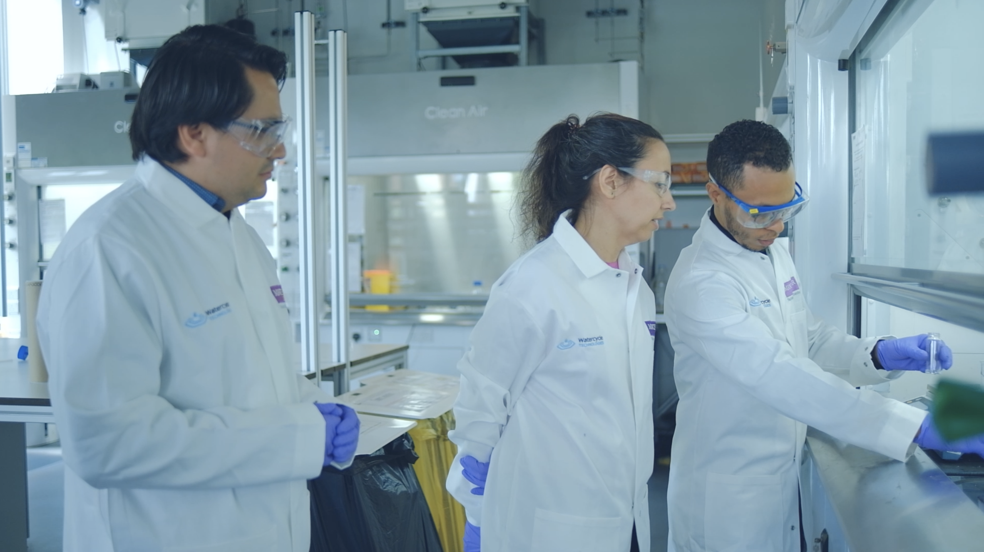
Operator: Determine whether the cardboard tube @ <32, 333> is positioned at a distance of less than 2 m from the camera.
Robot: No
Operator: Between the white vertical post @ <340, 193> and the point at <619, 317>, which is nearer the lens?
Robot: The point at <619, 317>
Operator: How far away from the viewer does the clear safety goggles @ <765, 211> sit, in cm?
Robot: 187.4 cm
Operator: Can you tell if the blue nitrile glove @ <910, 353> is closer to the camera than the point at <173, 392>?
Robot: No
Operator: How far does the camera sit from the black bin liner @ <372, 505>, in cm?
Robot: 204.1 cm
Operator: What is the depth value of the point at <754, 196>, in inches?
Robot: 74.4 in
